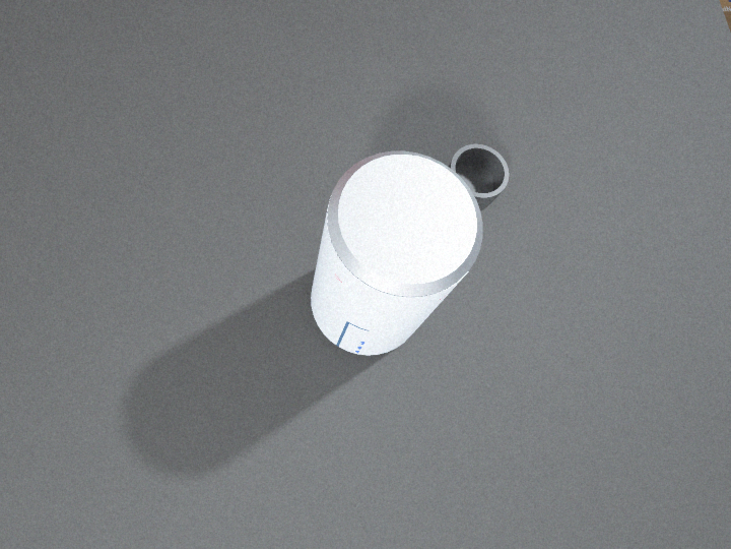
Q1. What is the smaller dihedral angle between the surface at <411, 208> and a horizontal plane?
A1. 0°.

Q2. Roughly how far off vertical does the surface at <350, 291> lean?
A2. 0°.

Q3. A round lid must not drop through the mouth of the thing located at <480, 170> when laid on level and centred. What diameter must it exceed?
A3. 1.2 inches.

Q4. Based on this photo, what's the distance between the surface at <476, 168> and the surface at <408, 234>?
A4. 6.7 inches.

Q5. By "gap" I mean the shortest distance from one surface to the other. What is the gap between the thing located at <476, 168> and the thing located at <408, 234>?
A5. 2.1 inches.

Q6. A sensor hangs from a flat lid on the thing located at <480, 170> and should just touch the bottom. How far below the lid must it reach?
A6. 0.7 inches.

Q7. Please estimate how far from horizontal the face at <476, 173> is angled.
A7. 0°.

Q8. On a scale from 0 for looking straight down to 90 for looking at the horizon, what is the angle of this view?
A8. 21°.

